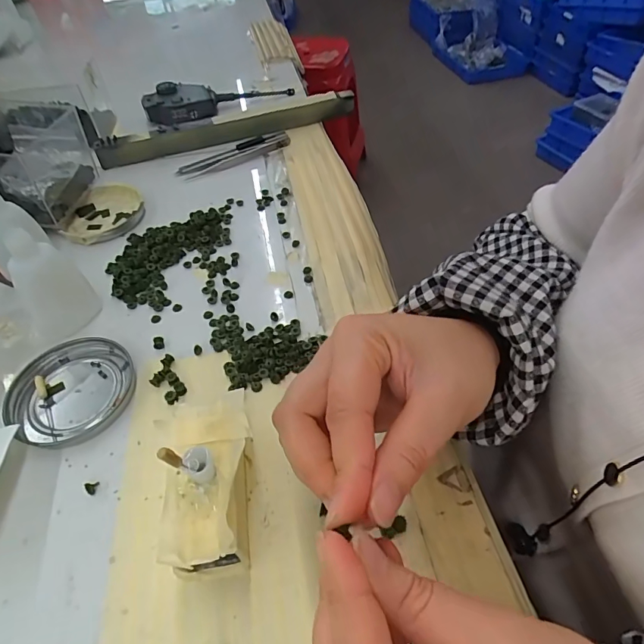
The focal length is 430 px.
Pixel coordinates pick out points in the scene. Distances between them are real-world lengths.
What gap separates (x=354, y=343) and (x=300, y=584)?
126 mm

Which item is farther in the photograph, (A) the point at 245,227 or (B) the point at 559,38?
(B) the point at 559,38

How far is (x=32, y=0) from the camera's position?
3.366 ft

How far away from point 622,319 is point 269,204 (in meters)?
0.311

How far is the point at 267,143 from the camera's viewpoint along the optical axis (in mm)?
479

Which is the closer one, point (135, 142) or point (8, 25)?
point (135, 142)

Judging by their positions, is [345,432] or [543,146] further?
[543,146]

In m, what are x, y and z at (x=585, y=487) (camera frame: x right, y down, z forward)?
(0.133, 0.083, 0.219)

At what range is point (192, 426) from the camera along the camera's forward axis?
0.771 feet

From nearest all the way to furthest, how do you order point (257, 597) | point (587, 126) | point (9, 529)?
1. point (257, 597)
2. point (9, 529)
3. point (587, 126)

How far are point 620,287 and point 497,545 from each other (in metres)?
0.142

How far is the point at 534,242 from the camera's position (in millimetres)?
310

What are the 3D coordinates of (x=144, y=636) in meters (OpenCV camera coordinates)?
(-0.083, 0.146, 0.202)

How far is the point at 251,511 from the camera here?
0.236 meters

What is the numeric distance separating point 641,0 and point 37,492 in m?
2.639

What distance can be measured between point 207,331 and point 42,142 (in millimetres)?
265

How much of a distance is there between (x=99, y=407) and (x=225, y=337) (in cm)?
9.2

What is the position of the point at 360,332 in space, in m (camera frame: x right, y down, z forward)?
(0.017, 0.005, 0.193)

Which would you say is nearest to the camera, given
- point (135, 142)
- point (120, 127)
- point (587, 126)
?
point (135, 142)

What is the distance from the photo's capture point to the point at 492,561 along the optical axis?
0.708 ft

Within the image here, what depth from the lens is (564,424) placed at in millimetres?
235

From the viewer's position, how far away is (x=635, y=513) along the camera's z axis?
18.9 cm

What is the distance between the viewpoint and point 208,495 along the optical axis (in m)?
0.212
